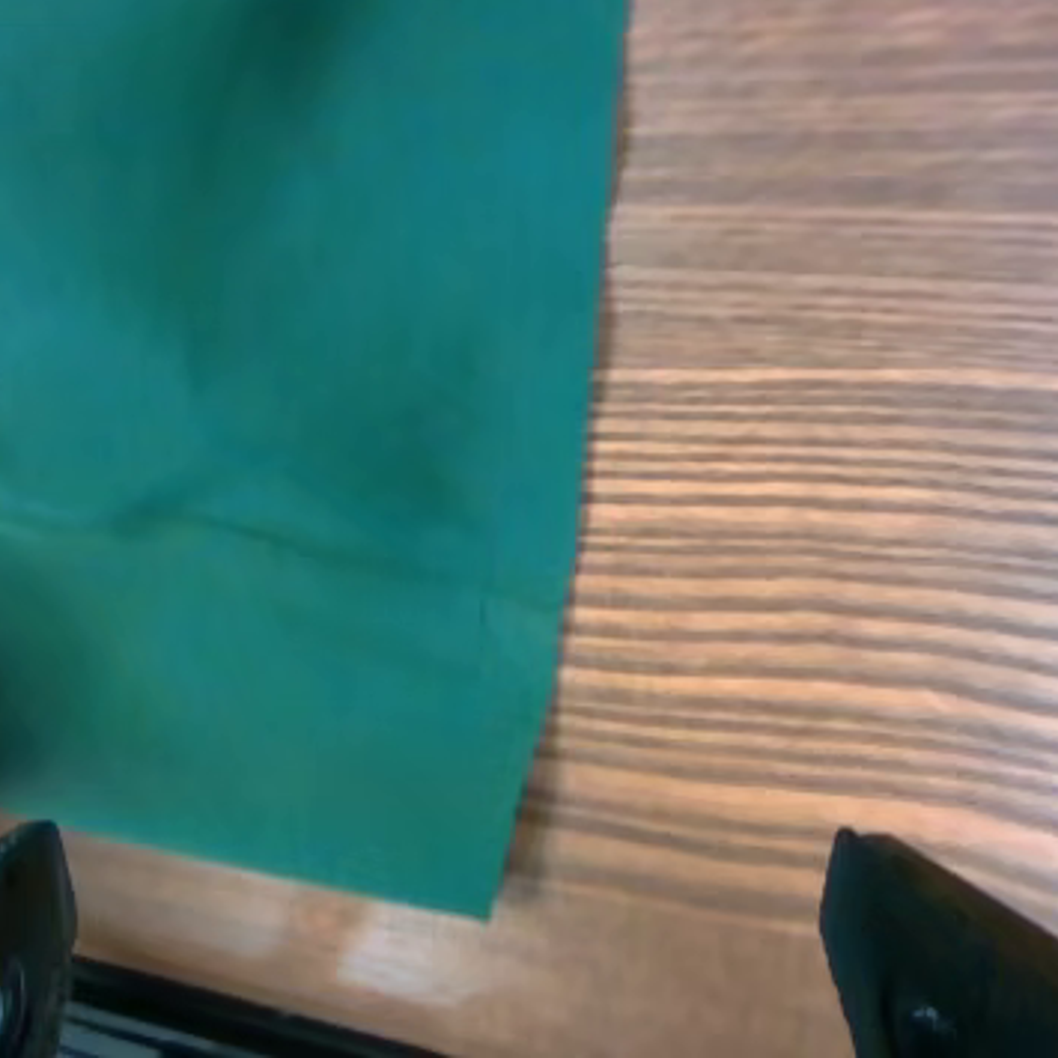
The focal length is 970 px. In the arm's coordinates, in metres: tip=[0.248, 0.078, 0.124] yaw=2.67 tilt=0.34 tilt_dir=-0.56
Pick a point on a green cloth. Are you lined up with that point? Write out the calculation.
Green cloth: at (67, 287)
Going straight down, the gripper lands at: (677, 452)
Offset right in the picture ≈ -0.163 m
Offset up in the picture ≈ 0.026 m
Picture right, in the arm's axes = (cos(yaw), sin(yaw)) = (cos(2.67), sin(2.67)) = (-0.891, 0.454)
Picture up, in the arm's axes = (-sin(yaw), cos(yaw)) = (-0.454, -0.891)
Move = offset right * picture right + offset up * picture up = -0.163 * (-0.891, 0.454) + 0.026 * (-0.454, -0.891) = (0.133, -0.097) m
Target = tip + move = (0.248, 0.078) + (0.133, -0.097) = (0.381, -0.019) m
Length of the move = sqrt(0.133^2 + (-0.097)^2) = 0.165 m
Lined up (within 0.02 m)? 0.165 >= 0.02, so no
